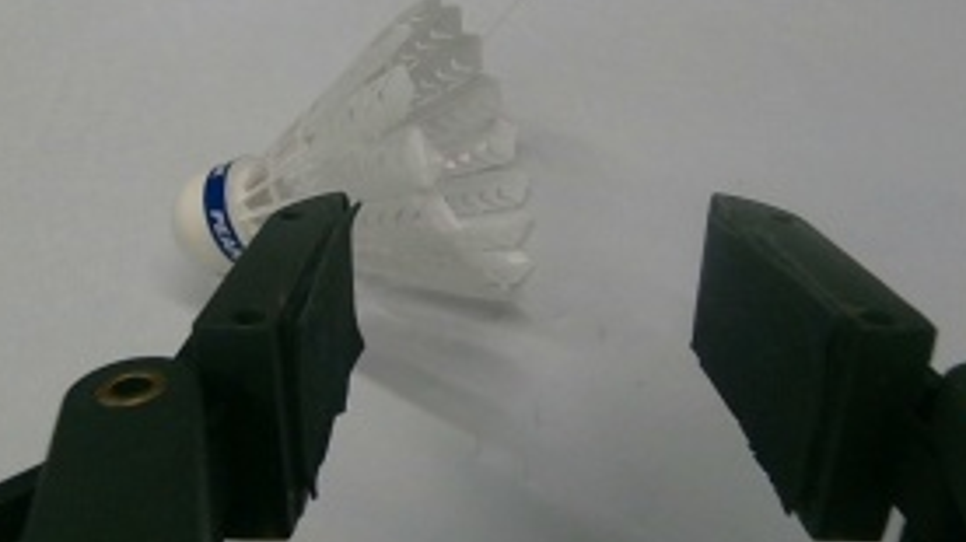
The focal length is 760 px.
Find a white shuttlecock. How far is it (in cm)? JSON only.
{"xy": [400, 138], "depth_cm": 13.4}
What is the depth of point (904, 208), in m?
0.168
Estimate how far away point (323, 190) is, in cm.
15.0
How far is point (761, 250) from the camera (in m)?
0.087
